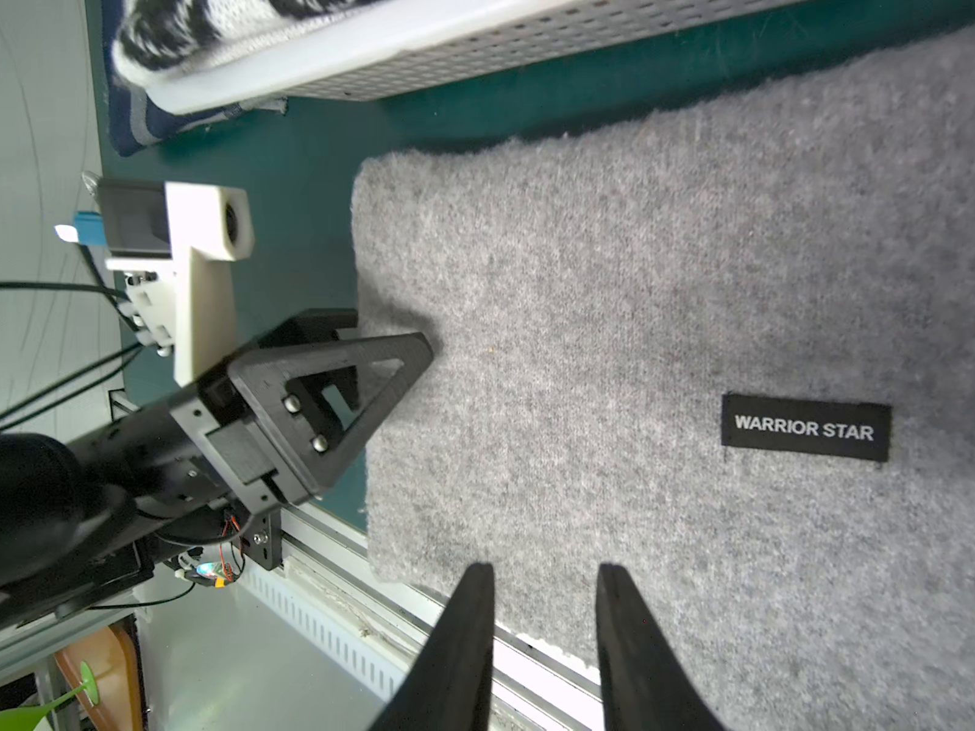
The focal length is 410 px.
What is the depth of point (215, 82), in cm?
17.6
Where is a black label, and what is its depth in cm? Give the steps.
Location: (785, 424)
Edges: (803, 452), (808, 401)
Size in the image = sqrt((808 - 803)^2 + (452 - 401)^2) = 51 px
Real size: about 1.8 cm
Distance = focal length * real size / size in the image = 410 * 1.8 / 51 = 14.5 cm
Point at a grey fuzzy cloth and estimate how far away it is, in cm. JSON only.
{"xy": [842, 234], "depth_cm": 14.5}
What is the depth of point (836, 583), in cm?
15.4
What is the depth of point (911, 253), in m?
0.138
